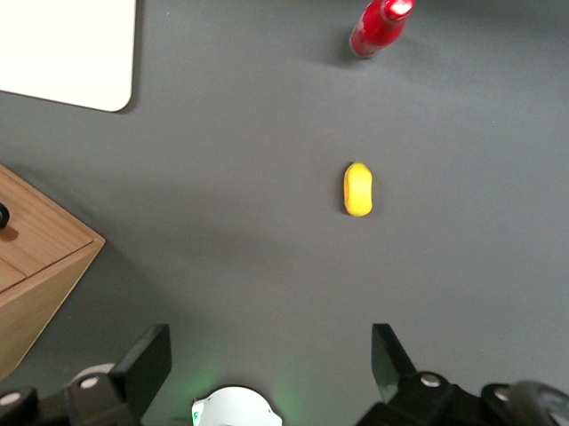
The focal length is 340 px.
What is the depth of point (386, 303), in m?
0.625
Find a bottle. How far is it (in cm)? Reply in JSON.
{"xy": [380, 26], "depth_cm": 37.7}
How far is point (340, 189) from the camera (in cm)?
56.9
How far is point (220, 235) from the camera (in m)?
0.599
